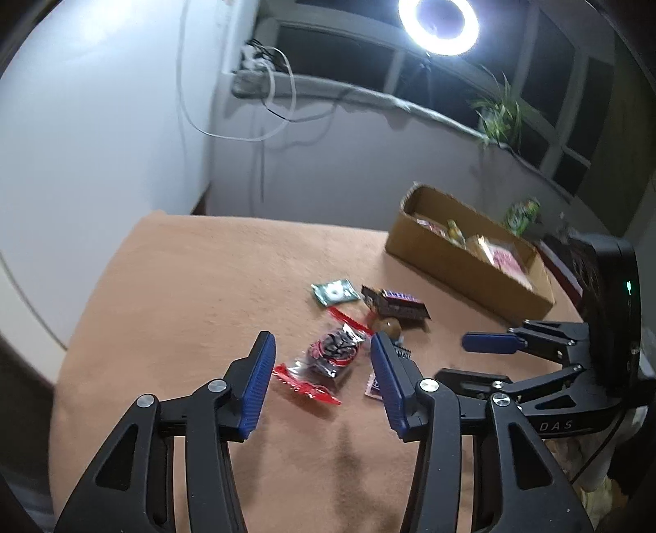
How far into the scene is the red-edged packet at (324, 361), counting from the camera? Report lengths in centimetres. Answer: 16.7 cm
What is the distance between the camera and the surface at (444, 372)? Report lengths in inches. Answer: 5.7 in
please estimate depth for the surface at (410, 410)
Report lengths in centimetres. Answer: 6.9 cm
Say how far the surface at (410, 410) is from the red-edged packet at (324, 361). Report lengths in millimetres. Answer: 103 mm
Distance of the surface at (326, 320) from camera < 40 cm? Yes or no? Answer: Yes
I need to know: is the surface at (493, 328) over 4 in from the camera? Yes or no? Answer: Yes
